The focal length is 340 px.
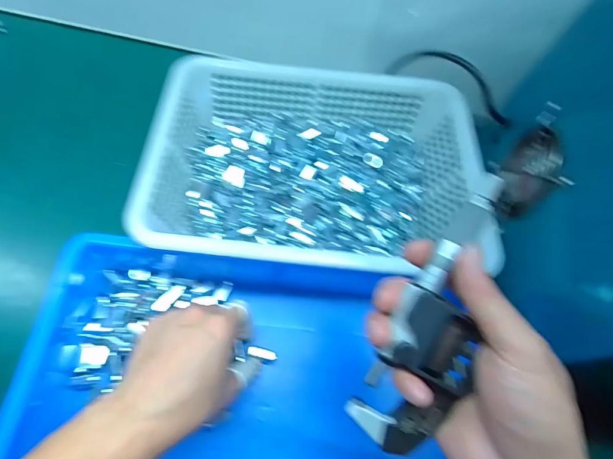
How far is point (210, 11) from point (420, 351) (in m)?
0.730

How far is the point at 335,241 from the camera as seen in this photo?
0.348 m

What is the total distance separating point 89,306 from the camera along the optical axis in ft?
0.998

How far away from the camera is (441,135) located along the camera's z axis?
39.7cm

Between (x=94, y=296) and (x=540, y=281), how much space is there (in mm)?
420

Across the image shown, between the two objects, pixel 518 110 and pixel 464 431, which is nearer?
pixel 464 431

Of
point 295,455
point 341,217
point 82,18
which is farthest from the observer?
point 82,18

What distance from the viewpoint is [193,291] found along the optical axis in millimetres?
323

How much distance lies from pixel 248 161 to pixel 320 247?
0.129 m

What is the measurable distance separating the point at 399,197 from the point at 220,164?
199 mm

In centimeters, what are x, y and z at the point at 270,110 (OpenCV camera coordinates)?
(-4.6, -14.4, 41.3)

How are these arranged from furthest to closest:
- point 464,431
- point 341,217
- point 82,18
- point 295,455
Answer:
point 82,18, point 341,217, point 295,455, point 464,431

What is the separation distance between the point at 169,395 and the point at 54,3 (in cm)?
66.2

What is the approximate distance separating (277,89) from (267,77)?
0.68 inches

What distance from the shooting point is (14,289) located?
32.2 cm

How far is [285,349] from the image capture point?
1.056 ft

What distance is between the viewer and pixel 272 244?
13.52 inches

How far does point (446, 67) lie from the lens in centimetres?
39.1

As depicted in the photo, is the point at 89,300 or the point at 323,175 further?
the point at 323,175

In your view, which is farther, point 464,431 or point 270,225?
point 270,225

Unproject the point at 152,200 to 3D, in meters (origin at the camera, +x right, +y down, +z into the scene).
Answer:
(-0.143, -0.027, 0.303)

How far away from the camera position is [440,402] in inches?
8.14

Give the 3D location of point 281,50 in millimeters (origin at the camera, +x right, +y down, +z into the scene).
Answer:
(-54, -367, 701)
